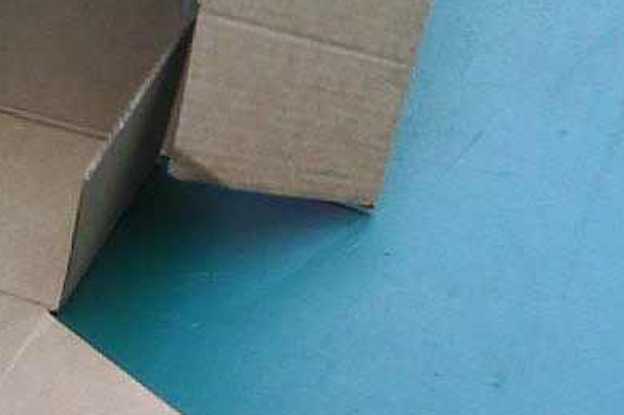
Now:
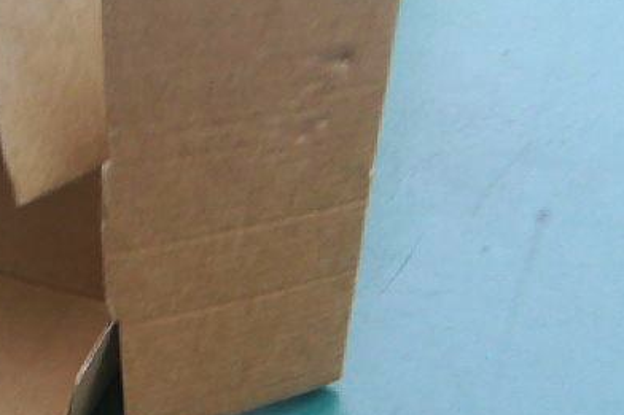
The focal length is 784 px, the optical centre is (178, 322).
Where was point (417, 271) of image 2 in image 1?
[490, 144]
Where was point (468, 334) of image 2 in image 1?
[543, 213]
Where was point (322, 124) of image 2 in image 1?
out of view
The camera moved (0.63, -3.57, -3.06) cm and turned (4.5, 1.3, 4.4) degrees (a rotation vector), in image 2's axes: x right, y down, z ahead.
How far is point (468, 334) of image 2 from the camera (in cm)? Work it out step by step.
Same point in image 1: (543, 213)
Lens distortion: small
Without the rotation = (543, 213) rotated by (-4.5, -1.3, -4.4) degrees = (512, 250)
Disparity in y = 250 − 334 = -84 px
Pixels from centre = 250 − 322 = -72 px
Depth = (focal length × move down − pixels from centre × move ahead) ÷ disparity = (784 × (-3.57) − (-72) × (-3.06)) ÷ (-84) = (-2798.88 − 220.32) ÷ (-84) = -3019.2 ÷ (-84) = 35.9 cm
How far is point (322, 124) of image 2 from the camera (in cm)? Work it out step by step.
Same point in image 1: out of view, so can't triangulate
Depth by eye ≈ 26.8 cm
